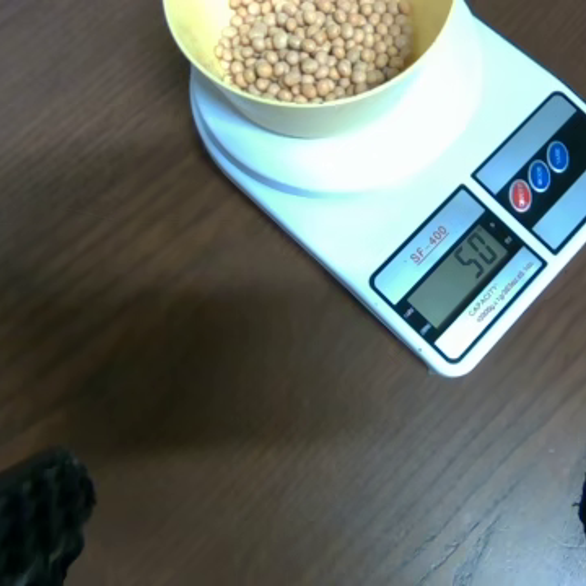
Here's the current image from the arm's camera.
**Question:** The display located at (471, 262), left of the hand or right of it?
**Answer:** right

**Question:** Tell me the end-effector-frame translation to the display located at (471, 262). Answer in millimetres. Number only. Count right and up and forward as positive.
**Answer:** +61, -23, +158

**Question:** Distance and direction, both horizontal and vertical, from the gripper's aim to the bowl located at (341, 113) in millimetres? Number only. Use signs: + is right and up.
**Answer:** +0, +45

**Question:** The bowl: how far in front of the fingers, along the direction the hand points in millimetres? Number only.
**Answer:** 144

